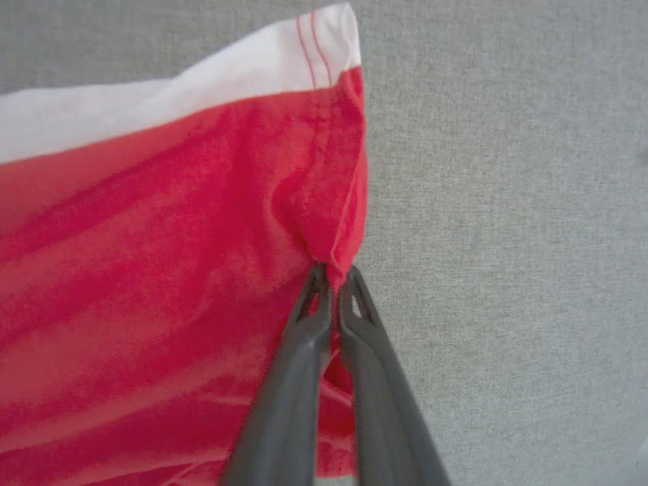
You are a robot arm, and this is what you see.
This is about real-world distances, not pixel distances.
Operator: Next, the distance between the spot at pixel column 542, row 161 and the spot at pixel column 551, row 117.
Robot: roughly 0.021 meters
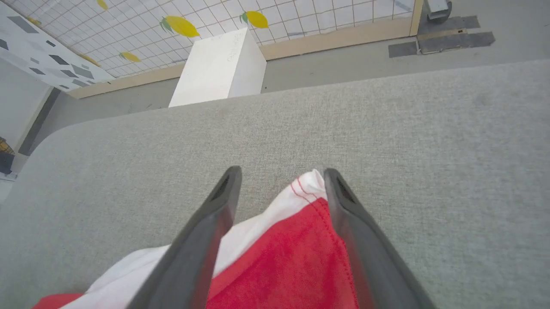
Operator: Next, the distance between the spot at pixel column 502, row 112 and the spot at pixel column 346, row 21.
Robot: roughly 0.562 meters
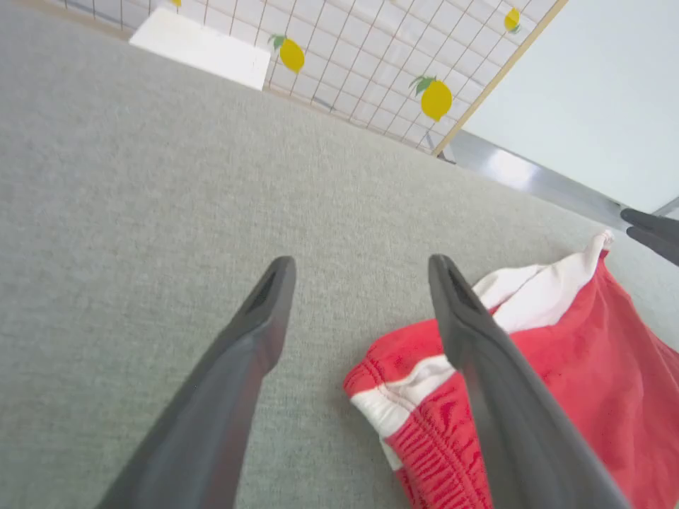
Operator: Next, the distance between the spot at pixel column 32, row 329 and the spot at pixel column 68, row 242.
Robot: roughly 0.038 meters
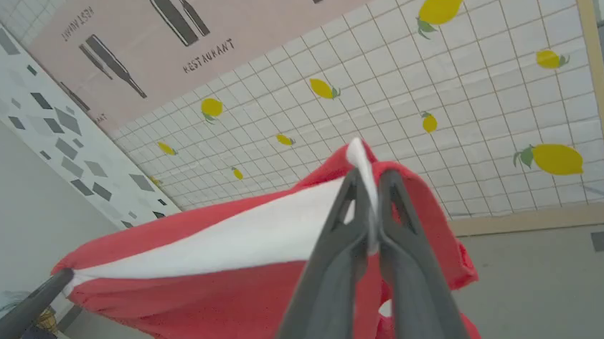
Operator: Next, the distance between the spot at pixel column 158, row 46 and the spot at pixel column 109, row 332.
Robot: roughly 1.328 meters
